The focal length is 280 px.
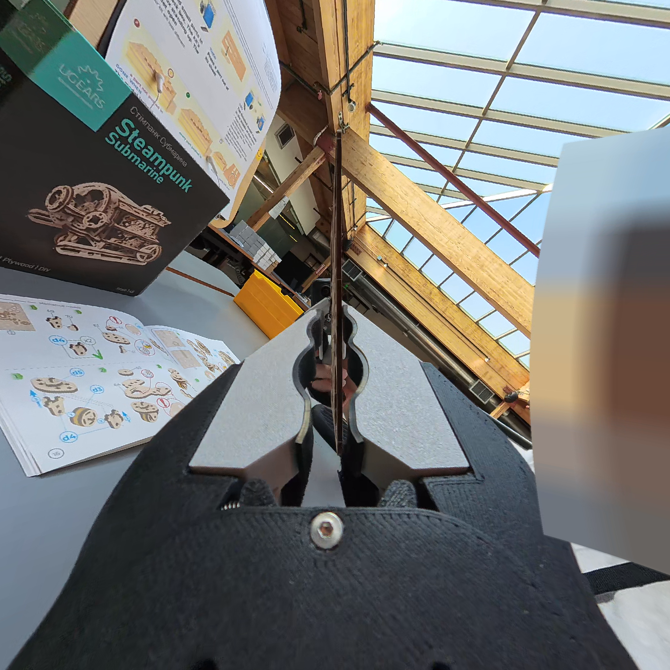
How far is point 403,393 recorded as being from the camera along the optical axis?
0.083 meters

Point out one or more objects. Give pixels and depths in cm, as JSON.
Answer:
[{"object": "grey table", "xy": [47, 526], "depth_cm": 12.6}, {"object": "dark model box", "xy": [90, 188], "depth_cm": 22.5}, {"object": "thin plywood parts sheet", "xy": [337, 224], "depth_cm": 14.2}, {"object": "open instruction booklet", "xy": [90, 373], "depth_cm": 20.0}]

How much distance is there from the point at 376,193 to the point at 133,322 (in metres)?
5.137

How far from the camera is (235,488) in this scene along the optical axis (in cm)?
6.2

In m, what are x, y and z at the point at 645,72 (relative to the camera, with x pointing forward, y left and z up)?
(3.469, -3.826, 3.245)

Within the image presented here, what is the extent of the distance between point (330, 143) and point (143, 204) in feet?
18.043

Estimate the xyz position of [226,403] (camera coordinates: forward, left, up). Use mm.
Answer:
(81, 31, -20)

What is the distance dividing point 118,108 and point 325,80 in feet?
16.123

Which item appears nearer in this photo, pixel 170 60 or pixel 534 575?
pixel 534 575

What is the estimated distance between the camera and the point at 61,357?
0.194m

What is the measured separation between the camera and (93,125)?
197 millimetres

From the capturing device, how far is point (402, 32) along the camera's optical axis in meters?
3.897

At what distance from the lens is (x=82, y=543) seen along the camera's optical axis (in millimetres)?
131

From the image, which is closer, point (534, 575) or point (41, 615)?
point (534, 575)

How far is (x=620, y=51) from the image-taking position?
3.386 meters

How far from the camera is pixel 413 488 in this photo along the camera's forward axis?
61 mm

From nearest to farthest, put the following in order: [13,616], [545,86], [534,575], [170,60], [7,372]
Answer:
[534,575], [13,616], [7,372], [170,60], [545,86]

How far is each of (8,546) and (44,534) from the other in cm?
1.2
